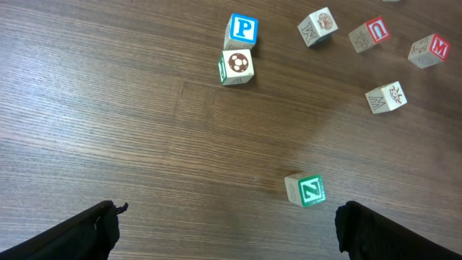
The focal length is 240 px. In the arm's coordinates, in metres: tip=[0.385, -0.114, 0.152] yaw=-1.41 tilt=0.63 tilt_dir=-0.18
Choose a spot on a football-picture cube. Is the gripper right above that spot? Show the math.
Football-picture cube: pixel (234, 61)
Spot straight below the gripper: (194, 180)
Offset right in the picture ≈ 0.034 m
Offset up in the picture ≈ 0.124 m
Picture right, in the arm's axes = (cos(yaw), sin(yaw)) = (cos(-1.41), sin(-1.41)) = (0.160, -0.987)
Picture up, in the arm's axes = (-sin(yaw), cos(yaw)) = (0.987, 0.160)
Move = offset right × picture right + offset up × picture up = 0.034 × (0.160, -0.987) + 0.124 × (0.987, 0.160) = (0.128, -0.014) m
Target = tip + move = (0.385, -0.114) + (0.128, -0.014) = (0.513, -0.128) m
Length of the move = √(0.128² + (-0.014)²) = 0.129 m
Lined up (within 0.02 m)? 0.129 ≥ 0.02, so no
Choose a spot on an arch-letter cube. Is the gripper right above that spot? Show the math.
Arch-letter cube: pixel (429, 51)
Spot straight below the gripper: (194, 180)
Offset right in the picture ≈ 0.311 m
Offset up in the picture ≈ 0.173 m
Picture right, in the arm's axes = (cos(yaw), sin(yaw)) = (cos(-1.41), sin(-1.41)) = (0.160, -0.987)
Picture up, in the arm's axes = (-sin(yaw), cos(yaw)) = (0.987, 0.160)
Move = offset right × picture right + offset up × picture up = 0.311 × (0.160, -0.987) + 0.173 × (0.987, 0.160) = (0.221, -0.279) m
Target = tip + move = (0.385, -0.114) + (0.221, -0.279) = (0.606, -0.393) m
Length of the move = √(0.221² + (-0.279)²) = 0.356 m
Lined up (within 0.02 m)? 0.356 ≥ 0.02, so no
